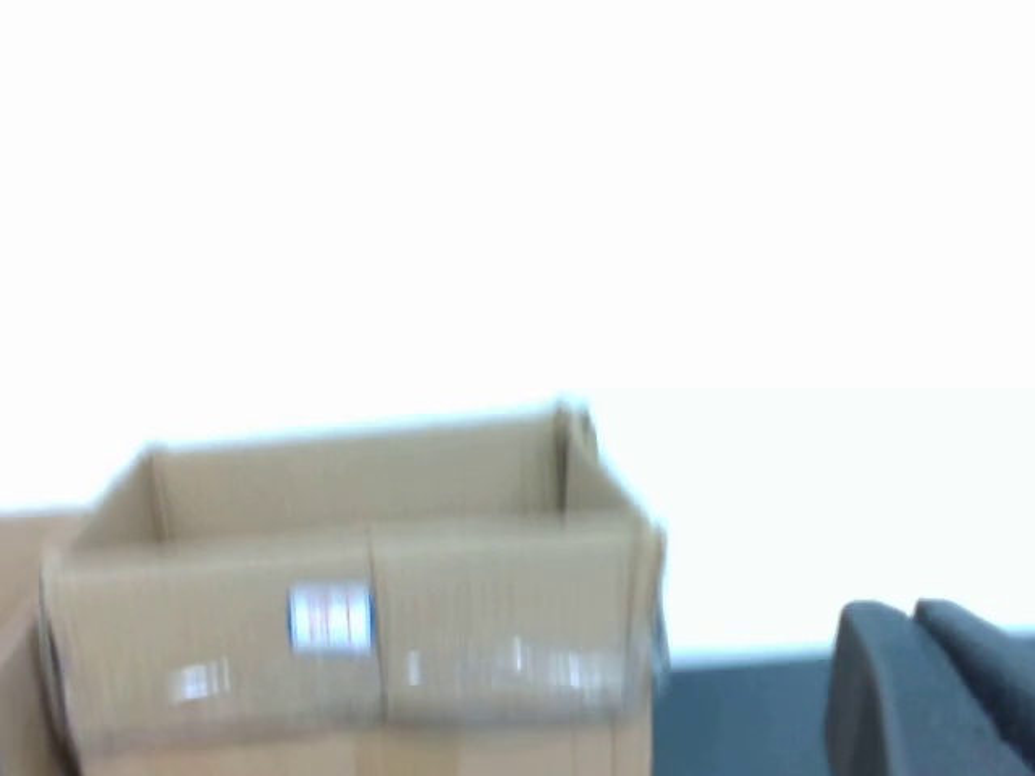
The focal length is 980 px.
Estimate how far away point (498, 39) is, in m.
0.574
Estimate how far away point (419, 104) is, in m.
0.580
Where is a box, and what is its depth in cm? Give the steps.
Pixel: (458, 573)
Endpoints: (43, 602), (661, 557)
Size in pixels = √((661 - 43)² + (602 - 557)²) = 620 px
Physical size ≈ 28.0 cm
Depth = focal length × physical size / size in pixels = 980 × 28.0 / 620 = 44.3 cm
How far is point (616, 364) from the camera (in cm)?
64.4
